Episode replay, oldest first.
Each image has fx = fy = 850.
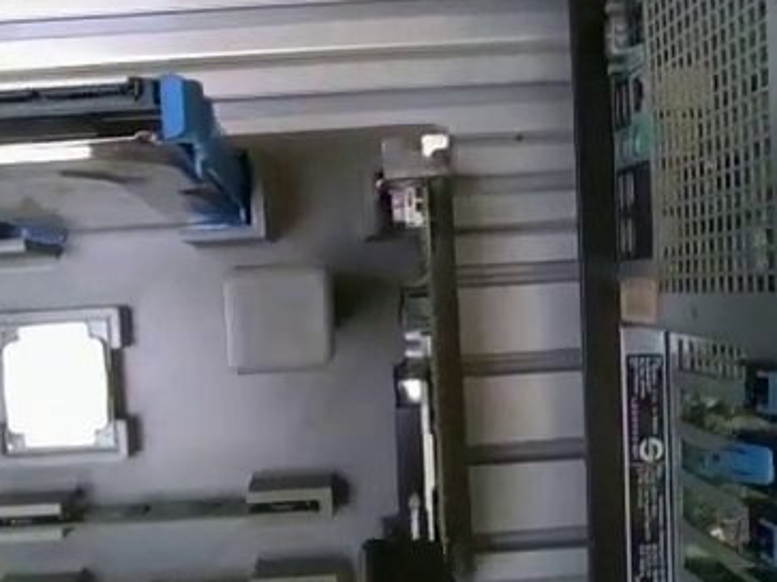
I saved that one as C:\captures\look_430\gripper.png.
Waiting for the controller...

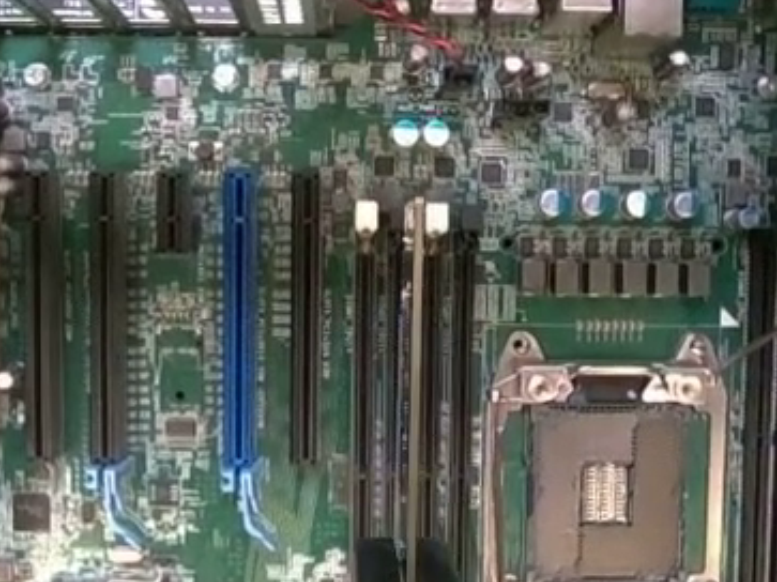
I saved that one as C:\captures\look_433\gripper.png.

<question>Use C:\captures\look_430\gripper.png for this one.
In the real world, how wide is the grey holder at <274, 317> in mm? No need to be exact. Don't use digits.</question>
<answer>Twenty-nine millimetres.</answer>
